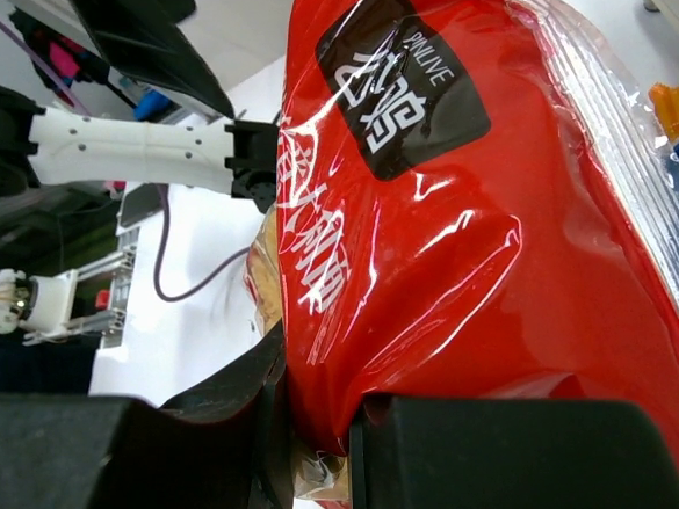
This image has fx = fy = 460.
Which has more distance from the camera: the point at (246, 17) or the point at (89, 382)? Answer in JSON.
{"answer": "point at (89, 382)"}
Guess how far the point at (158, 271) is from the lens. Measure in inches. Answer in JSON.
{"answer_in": 31.0}
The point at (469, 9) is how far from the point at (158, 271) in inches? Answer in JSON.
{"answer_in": 30.1}
